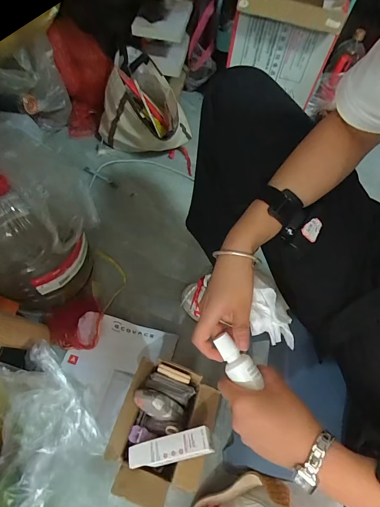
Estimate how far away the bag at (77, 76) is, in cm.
93.9
